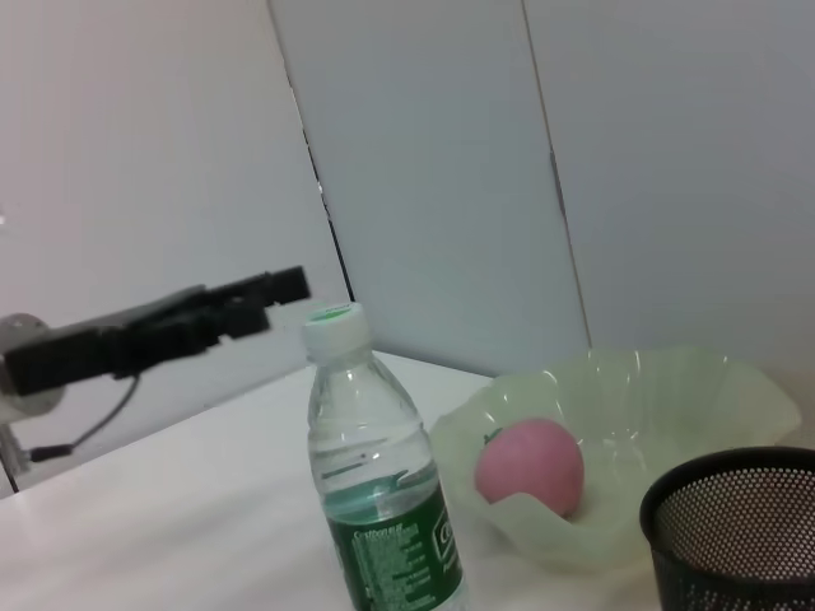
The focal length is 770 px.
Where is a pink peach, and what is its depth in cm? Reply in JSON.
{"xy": [530, 465], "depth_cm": 44.6}
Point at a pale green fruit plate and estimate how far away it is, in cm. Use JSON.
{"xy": [661, 409], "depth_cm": 52.3}
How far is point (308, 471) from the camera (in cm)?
62.9
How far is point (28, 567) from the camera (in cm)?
58.8
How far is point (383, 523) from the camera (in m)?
0.36
